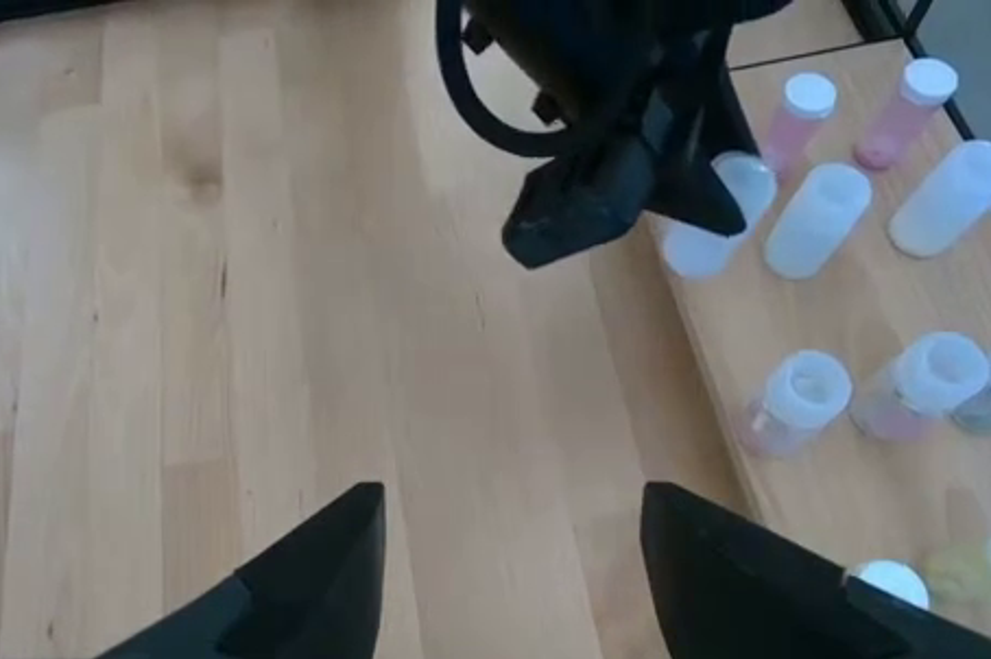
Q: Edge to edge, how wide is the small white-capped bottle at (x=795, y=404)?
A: Around 3.1 cm.
